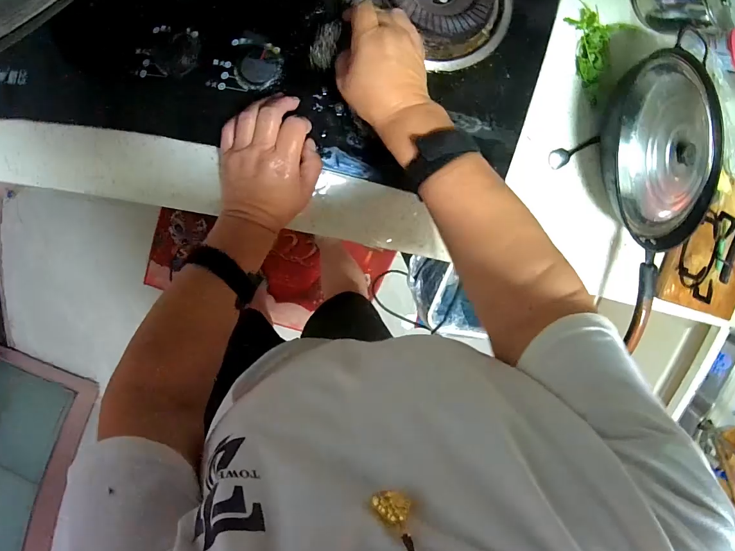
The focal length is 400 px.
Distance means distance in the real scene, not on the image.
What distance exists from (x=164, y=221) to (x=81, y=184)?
2.614 feet

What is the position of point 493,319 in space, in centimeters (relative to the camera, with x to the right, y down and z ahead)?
(9.9, 3.4, 30.0)

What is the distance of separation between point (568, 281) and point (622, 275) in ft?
1.452

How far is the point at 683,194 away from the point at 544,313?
482 millimetres

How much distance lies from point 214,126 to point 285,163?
0.096 m

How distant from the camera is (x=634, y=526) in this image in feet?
0.417

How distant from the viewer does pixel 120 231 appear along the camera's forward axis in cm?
100.5

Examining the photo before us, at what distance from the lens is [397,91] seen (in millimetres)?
317

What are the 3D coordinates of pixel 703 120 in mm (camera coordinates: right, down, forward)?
(552, -265, 440)

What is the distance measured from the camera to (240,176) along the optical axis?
1.199 ft

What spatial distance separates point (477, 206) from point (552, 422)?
166 mm

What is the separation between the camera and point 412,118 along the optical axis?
1.046 feet

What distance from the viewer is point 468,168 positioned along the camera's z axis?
0.301 meters

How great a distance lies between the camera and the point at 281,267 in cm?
122.1

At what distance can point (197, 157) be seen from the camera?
0.383 metres

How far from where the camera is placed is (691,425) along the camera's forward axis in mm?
1196

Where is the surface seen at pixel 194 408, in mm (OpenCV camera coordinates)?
(-128, 96, 258)
